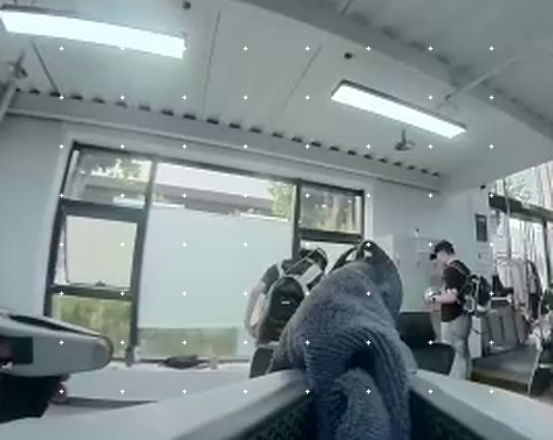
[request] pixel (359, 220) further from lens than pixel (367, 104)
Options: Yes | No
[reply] Yes
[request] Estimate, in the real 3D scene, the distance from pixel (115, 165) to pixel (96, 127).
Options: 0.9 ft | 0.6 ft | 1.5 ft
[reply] 1.5 ft
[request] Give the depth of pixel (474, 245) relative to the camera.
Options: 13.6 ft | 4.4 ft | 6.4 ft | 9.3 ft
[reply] 13.6 ft
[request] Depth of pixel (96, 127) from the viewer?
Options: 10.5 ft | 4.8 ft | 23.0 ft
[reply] 10.5 ft
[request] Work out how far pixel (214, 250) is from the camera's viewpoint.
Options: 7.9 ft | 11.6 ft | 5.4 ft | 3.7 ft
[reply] 11.6 ft
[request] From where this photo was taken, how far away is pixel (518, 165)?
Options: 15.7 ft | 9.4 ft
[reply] 9.4 ft
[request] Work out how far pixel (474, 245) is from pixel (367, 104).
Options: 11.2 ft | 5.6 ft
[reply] 11.2 ft
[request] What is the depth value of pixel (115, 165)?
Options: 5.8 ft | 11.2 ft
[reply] 11.2 ft
